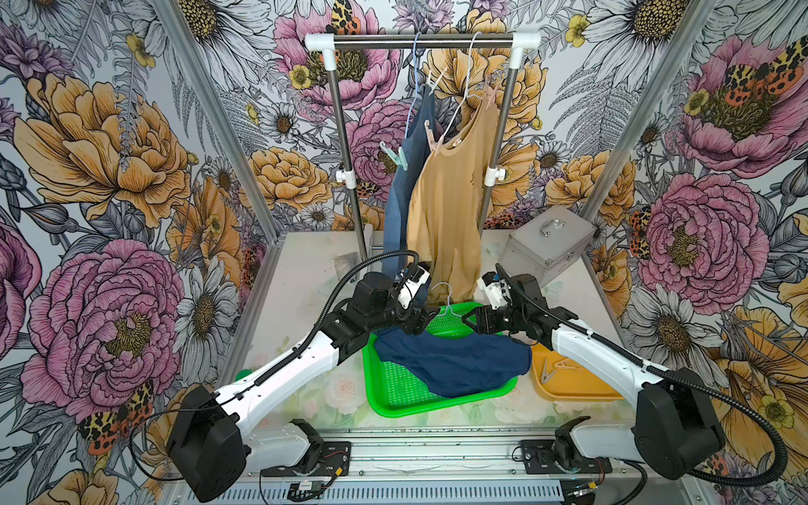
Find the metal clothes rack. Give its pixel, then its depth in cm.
(328, 43), 59.0 cm
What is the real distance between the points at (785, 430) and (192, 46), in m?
1.48
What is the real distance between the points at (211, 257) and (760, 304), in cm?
127.4
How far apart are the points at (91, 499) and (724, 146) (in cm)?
140.9
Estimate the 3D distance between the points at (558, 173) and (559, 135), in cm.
14.6
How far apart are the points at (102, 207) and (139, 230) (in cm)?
8.4
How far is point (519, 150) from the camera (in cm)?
101.3
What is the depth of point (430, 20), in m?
0.76
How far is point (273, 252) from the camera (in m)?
1.21
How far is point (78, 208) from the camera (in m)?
0.54
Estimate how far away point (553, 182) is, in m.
1.11
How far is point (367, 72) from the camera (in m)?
0.84
